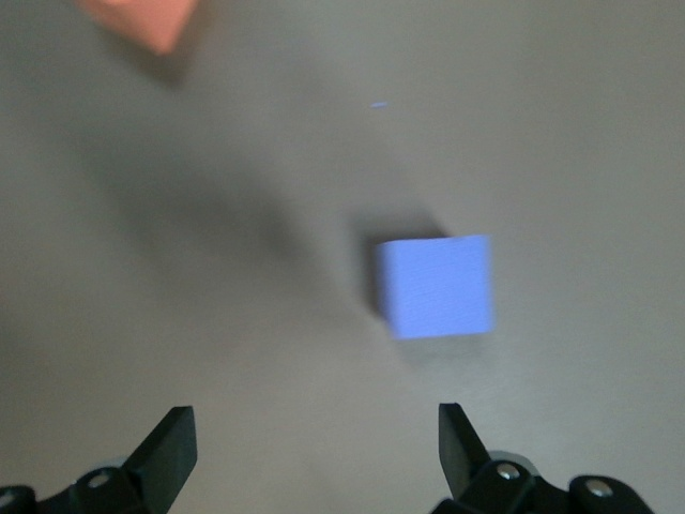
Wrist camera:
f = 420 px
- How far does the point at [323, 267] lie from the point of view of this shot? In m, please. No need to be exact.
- 0.31 metres
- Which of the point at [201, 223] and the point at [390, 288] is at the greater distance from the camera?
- the point at [201, 223]
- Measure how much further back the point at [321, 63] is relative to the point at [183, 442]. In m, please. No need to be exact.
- 0.17 metres
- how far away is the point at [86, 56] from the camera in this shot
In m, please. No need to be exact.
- 0.30 metres
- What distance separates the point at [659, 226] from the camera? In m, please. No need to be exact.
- 0.31 metres
